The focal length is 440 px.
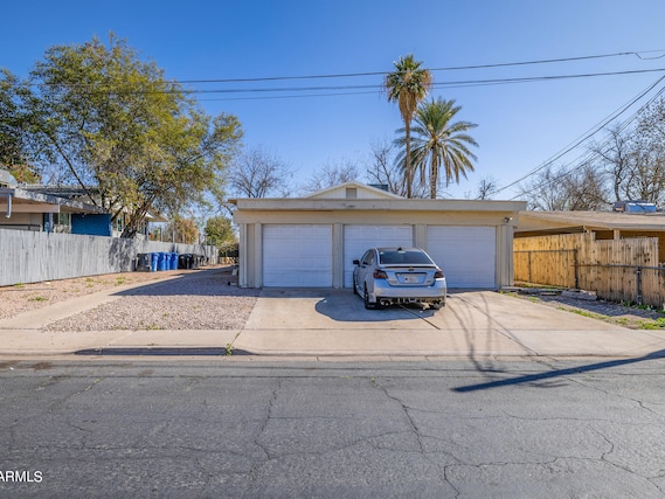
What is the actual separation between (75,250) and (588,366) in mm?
21196

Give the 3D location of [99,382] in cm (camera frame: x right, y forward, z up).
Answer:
(-289, 551, -166)

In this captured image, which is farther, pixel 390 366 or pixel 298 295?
pixel 298 295

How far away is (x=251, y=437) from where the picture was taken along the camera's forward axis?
3893mm

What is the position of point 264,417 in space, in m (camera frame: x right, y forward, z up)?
(-0.67, 4.38, -1.67)

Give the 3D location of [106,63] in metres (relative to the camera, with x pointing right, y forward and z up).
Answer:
(-12.34, 24.26, 10.16)

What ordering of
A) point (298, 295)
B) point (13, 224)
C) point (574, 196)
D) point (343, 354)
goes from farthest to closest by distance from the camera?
1. point (574, 196)
2. point (13, 224)
3. point (298, 295)
4. point (343, 354)

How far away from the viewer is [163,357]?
6995mm

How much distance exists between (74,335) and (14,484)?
5708 millimetres

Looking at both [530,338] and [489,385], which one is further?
[530,338]

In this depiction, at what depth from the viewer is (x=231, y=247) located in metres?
47.2

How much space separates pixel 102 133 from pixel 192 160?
4.93m

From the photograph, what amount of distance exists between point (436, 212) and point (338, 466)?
1296 cm

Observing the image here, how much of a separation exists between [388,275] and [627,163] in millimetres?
32622

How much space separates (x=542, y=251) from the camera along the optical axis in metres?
18.4

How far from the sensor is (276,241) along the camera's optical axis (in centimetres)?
1535

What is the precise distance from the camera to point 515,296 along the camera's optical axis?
1425 centimetres

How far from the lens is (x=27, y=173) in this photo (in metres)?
36.6

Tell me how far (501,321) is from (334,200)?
7.01m

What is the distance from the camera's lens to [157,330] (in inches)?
339

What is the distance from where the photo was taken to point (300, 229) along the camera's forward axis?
15.4 metres

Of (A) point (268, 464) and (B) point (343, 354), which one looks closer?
(A) point (268, 464)

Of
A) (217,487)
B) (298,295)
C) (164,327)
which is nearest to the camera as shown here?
(217,487)
